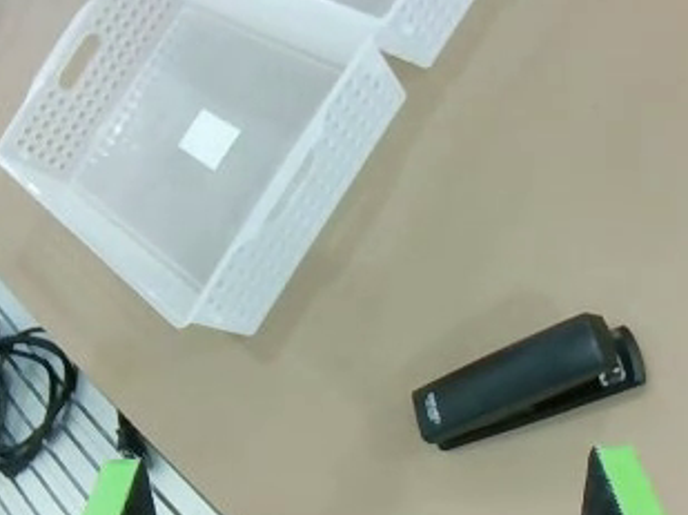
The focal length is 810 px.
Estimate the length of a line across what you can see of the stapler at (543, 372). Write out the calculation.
Actual size ≈ 12.1 cm
Opposite edges: (417, 417), (635, 341)
Apparent size = √((635 - 417)² + (417 - 341)²) = 231 px
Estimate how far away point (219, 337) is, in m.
0.54
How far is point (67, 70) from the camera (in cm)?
64.3
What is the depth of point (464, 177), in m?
0.49
